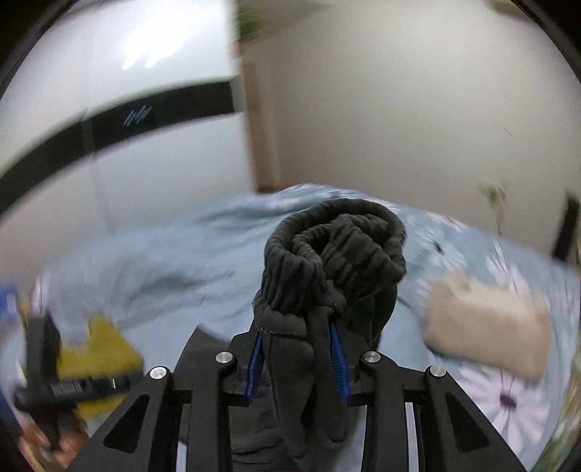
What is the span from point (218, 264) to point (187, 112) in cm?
109.7

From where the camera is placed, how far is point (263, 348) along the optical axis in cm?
9.1

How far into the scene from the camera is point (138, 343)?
0.403 meters

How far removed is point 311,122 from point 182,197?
1676 millimetres

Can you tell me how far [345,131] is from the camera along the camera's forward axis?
75.32 inches

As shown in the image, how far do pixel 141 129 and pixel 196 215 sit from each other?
732 mm

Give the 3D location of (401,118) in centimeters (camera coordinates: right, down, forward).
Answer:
(88.0, -112.6, 143.5)

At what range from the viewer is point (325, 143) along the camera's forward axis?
85.28 inches

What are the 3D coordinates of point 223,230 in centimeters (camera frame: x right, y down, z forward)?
(-25.4, -9.1, 77.3)

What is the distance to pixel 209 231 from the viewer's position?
72.2cm

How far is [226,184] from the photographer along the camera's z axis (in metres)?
1.421

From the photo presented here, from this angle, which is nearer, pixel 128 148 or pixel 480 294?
pixel 480 294

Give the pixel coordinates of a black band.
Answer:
(115, 125)

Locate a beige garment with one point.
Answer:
(483, 327)

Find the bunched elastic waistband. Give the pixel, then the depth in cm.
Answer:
[338, 246], 10.6 cm

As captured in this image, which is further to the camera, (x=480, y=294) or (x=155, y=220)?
(x=155, y=220)

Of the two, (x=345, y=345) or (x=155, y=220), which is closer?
(x=345, y=345)

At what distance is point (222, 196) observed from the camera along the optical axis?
1.432 meters

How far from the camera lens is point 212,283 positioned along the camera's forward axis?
542 millimetres

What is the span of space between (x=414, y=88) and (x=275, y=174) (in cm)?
221.5
